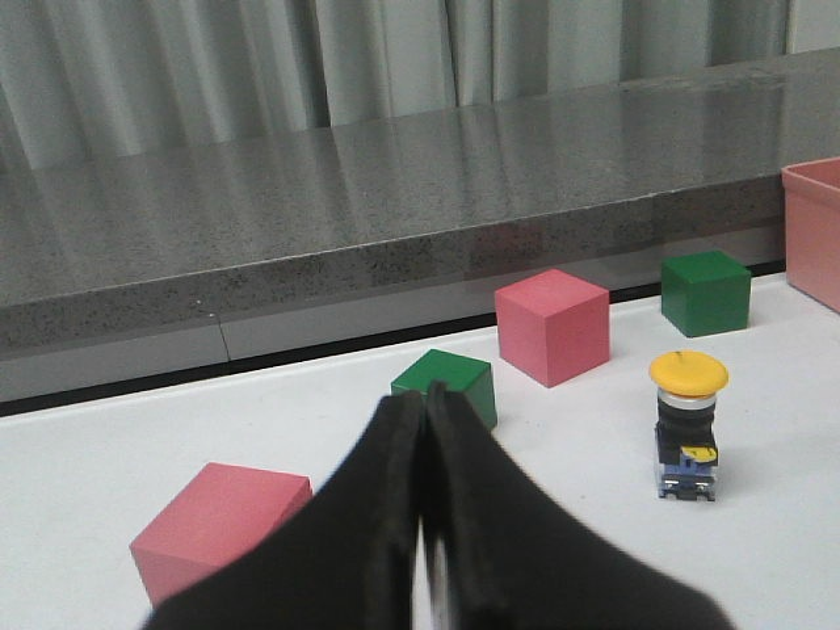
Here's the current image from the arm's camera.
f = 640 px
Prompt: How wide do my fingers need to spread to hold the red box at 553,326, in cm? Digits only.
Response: 8.1

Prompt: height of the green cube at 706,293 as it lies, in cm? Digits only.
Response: 5.0

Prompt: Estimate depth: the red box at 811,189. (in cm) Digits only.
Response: 49.9

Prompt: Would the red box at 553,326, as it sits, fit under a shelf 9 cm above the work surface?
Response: Yes.

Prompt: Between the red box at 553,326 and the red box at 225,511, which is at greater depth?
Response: red box at 553,326

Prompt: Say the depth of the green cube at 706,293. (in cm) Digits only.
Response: 49.1

